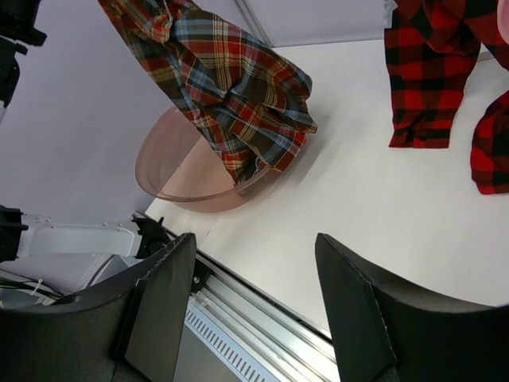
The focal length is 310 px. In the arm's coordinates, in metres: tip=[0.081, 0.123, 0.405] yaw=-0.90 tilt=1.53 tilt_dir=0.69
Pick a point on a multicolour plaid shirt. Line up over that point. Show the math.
Multicolour plaid shirt: pixel (241, 93)
Going straight down, the gripper lands at: (399, 362)
Gap right in the image: about -0.119 m
Gap up in the image: about 0.397 m
Image right, in the arm's axes = (cos(yaw), sin(yaw)) = (cos(-0.90), sin(-0.90)) = (0.622, -0.783)
Image up, in the arm's axes = (-sin(yaw), cos(yaw)) = (0.783, 0.622)
Move = gap right * image right + gap up * image up = -0.119 * (0.622, -0.783) + 0.397 * (0.783, 0.622) = (0.237, 0.340) m
Goal = tip + move = (0.081, 0.123) + (0.237, 0.340) = (0.318, 0.463) m
Length of the move = sqrt(0.237^2 + 0.340^2) = 0.414 m
Already lined up (within 0.02 m)? 0.414 >= 0.02, so no
